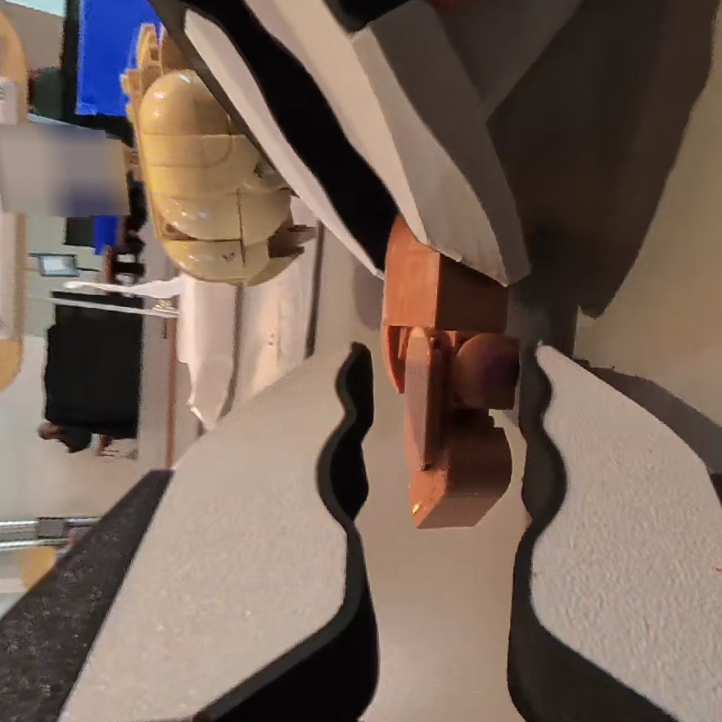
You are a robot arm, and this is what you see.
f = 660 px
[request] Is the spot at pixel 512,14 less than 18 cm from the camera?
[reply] Yes
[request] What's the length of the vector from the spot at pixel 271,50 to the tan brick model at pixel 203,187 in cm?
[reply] 4.9
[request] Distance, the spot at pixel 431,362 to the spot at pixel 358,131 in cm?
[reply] 4.7
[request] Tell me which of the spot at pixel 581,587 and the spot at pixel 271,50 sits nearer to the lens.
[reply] spot at pixel 581,587
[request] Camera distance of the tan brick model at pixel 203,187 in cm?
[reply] 19.7
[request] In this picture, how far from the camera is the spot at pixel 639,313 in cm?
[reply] 13.2
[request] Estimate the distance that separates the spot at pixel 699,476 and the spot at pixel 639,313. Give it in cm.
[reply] 5.4
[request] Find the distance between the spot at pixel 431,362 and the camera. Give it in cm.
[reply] 13.4
